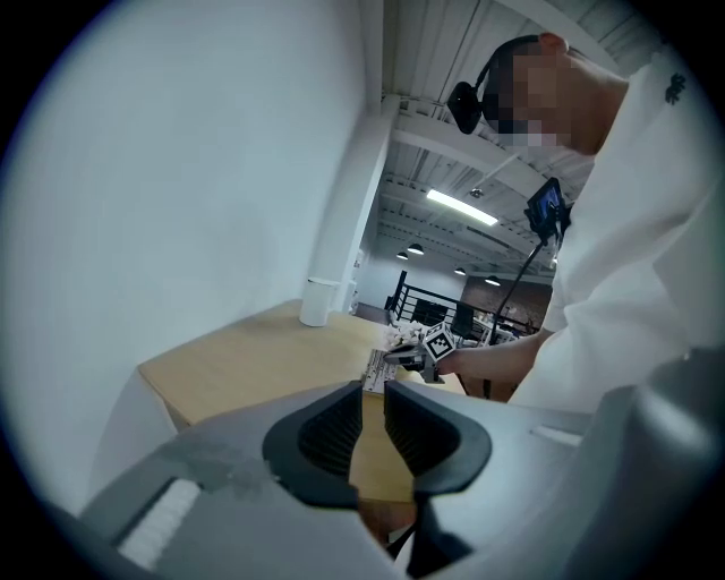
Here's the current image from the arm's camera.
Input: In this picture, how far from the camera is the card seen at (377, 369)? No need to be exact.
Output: About 0.5 m
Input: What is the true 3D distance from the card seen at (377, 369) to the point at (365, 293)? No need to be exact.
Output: About 4.0 m
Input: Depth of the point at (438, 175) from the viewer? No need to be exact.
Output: About 2.4 m
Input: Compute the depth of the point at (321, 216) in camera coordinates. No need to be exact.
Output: About 1.2 m
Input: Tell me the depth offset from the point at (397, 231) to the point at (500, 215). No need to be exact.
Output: About -1.5 m
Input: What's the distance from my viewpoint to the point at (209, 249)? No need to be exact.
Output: About 0.4 m
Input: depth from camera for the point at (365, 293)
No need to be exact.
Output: About 4.4 m
